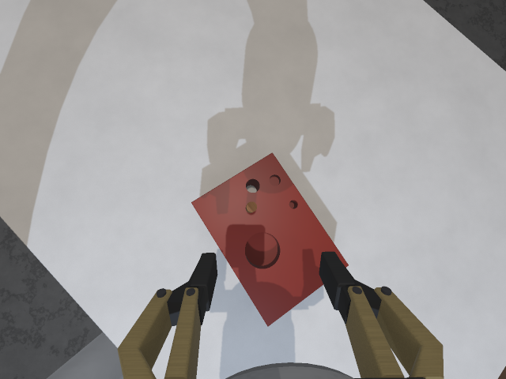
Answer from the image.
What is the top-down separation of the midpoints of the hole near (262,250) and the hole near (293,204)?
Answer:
5 cm
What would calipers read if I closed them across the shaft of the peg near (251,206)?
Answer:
1 cm
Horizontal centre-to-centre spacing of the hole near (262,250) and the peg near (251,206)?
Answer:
4 cm
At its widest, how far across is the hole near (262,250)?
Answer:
3 cm
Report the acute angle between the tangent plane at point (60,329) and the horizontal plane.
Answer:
0°
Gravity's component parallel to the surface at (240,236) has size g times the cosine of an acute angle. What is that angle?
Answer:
90°
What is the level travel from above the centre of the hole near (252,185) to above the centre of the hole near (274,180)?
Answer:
2 cm
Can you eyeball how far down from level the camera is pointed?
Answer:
81°
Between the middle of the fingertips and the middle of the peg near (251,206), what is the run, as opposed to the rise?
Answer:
4 cm
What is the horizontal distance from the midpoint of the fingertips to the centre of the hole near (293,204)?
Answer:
5 cm
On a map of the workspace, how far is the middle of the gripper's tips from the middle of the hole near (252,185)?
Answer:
6 cm
